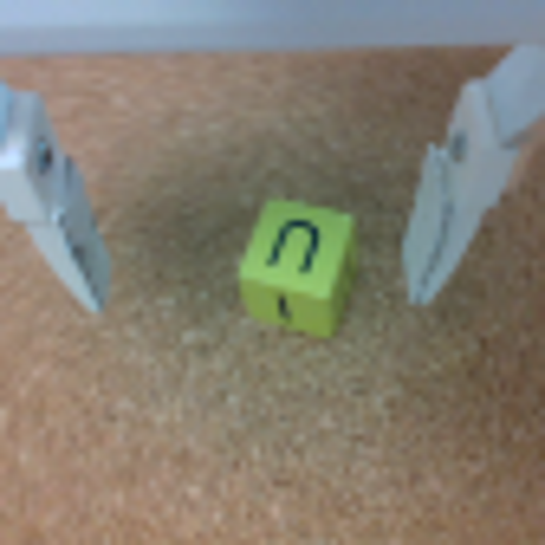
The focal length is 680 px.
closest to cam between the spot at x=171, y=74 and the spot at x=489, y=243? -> spot at x=489, y=243
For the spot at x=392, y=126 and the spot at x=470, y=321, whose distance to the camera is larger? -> spot at x=392, y=126
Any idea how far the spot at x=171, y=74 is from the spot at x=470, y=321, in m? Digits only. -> 0.185
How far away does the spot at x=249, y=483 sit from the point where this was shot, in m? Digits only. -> 0.232
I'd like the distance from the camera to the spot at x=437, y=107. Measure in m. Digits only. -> 0.301
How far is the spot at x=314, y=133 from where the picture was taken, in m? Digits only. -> 0.303
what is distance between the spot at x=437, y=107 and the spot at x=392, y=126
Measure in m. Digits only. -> 0.022
